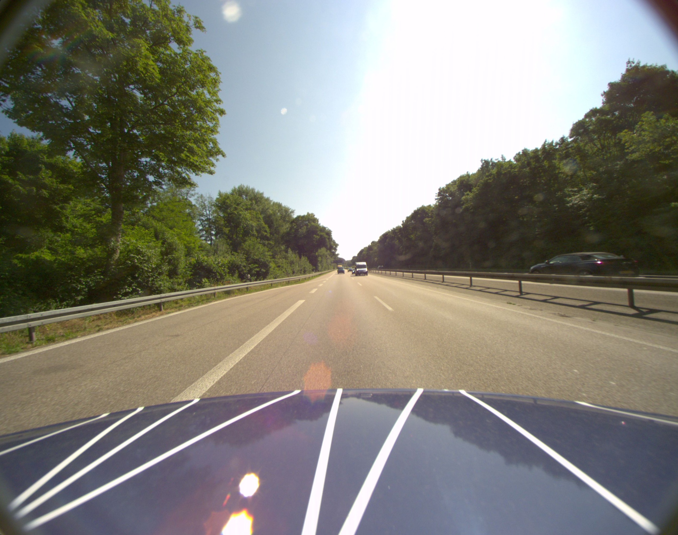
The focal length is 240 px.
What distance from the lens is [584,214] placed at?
23657mm

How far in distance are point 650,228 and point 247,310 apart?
29.0 meters

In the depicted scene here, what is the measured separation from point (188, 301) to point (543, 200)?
36.2 meters

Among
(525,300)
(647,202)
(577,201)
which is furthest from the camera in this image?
(577,201)

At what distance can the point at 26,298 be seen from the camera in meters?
7.00

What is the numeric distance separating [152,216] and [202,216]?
1982 cm

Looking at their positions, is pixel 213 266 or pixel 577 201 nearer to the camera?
pixel 213 266

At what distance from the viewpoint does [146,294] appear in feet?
35.8

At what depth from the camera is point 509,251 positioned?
108 ft

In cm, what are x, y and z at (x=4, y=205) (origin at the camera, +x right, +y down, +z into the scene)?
(-2013, -385, 1427)

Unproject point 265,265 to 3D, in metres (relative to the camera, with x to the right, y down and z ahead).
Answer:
(-7.23, -0.49, 23.13)

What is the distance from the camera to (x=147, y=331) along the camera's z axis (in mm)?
7058

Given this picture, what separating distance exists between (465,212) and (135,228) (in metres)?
49.2

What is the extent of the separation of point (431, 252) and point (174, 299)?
2254 inches

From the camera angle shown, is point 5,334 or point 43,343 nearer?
point 5,334

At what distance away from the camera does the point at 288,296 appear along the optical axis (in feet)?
48.4

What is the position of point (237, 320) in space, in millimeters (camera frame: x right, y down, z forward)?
(-3548, 1742, 8193)

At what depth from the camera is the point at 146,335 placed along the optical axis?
262 inches

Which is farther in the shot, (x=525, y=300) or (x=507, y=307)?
(x=525, y=300)

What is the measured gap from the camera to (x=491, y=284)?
48.2 ft

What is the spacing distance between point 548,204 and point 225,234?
54.3m

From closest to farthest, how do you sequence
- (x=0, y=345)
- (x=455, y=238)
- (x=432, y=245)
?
(x=0, y=345)
(x=455, y=238)
(x=432, y=245)

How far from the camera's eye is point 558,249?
24860 millimetres
